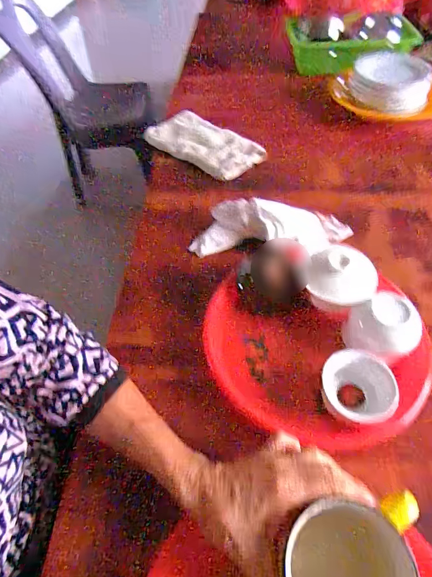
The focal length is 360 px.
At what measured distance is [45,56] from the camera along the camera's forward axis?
3.834 feet

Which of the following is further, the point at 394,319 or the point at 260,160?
the point at 260,160

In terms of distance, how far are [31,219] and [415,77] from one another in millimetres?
1590

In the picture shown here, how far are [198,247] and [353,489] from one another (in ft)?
1.195

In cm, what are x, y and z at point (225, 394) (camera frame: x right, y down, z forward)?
(1.1, 13.1, 44.6)

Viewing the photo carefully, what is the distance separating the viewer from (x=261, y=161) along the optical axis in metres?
0.681

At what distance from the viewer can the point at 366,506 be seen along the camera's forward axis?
26.3 cm

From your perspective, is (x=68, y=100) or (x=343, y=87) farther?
(x=68, y=100)

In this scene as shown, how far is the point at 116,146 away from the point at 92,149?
10.1 cm

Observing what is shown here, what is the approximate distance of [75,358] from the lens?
0.321 metres

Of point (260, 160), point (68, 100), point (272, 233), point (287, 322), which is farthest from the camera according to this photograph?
point (68, 100)

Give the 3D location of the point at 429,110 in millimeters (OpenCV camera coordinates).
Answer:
(428, -356, 724)

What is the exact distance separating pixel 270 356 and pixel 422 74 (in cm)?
65.0

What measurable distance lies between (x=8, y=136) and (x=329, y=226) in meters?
1.704

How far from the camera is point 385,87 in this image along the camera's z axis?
734 mm

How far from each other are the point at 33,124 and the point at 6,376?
1769 millimetres

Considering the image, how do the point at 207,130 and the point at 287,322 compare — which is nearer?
the point at 287,322

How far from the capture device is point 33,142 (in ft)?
5.545

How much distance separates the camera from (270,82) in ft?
2.700

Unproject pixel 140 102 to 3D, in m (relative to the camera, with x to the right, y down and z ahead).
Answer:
(-0.266, -0.651, 1.268)

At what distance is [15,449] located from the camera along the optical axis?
0.300 m

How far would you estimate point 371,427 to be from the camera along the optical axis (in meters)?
0.378

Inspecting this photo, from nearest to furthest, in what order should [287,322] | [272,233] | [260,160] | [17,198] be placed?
[287,322], [272,233], [260,160], [17,198]
